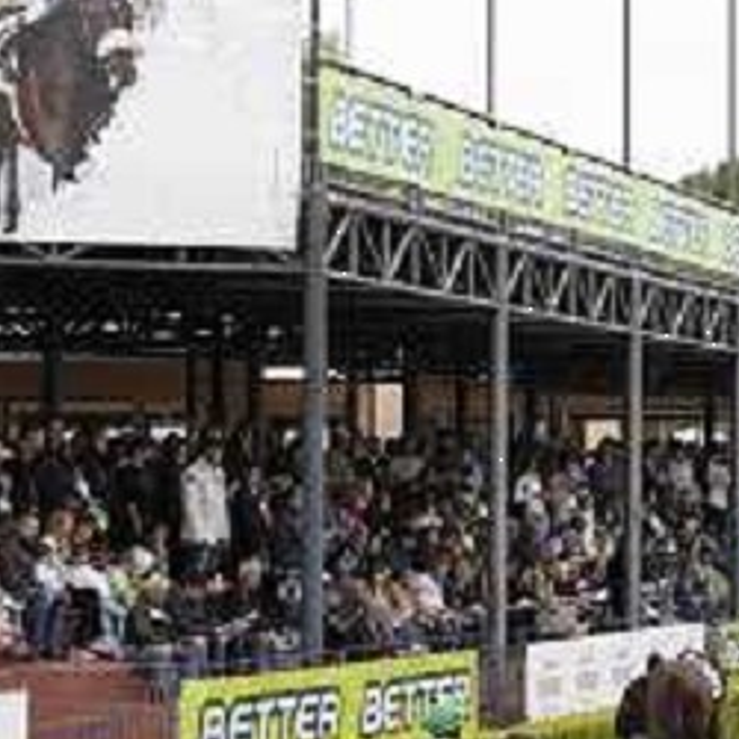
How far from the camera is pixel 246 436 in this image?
1144 inches

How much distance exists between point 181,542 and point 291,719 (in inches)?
187

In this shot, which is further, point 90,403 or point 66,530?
point 90,403

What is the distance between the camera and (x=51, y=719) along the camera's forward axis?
1948 centimetres

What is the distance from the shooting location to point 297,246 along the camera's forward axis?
22.9 m

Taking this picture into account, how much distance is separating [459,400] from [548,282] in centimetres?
1240

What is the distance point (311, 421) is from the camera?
75.9 ft

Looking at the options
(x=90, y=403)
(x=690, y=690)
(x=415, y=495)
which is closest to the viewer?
(x=690, y=690)

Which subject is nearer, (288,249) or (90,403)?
(288,249)

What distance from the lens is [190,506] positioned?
25.2 m

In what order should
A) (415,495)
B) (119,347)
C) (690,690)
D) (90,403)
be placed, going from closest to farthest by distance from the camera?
(690,690), (415,495), (119,347), (90,403)

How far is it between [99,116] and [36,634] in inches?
128

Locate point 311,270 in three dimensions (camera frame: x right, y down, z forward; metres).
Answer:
(-0.37, -0.63, 22.79)

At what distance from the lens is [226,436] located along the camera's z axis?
29.3 metres

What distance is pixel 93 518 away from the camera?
79.8 feet

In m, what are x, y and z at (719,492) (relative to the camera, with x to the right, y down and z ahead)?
(3.43, 1.20, 34.83)

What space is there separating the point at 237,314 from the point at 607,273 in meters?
4.07

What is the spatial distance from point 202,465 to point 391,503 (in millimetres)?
3757

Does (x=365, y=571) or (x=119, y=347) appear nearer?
(x=365, y=571)

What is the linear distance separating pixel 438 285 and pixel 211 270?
233 centimetres

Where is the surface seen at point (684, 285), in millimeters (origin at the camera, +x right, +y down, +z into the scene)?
(2728, -731, 30820)

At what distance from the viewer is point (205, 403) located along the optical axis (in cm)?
4139

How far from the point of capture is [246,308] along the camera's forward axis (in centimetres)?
3061
